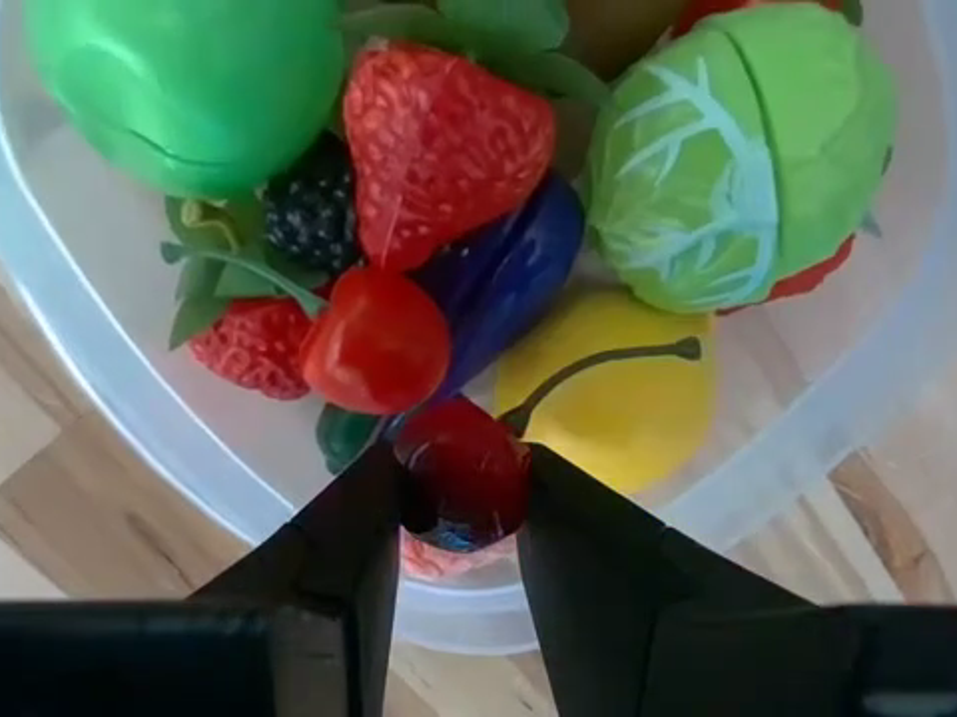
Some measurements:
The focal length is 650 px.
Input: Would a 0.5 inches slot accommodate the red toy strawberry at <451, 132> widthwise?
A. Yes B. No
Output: B
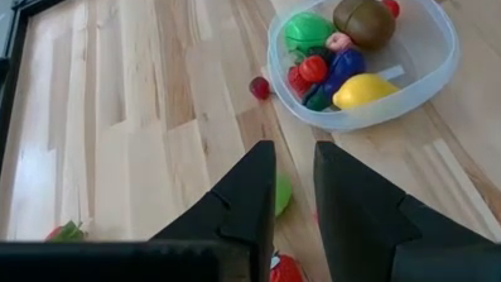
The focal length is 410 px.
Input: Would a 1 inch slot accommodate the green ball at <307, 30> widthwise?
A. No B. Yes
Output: A
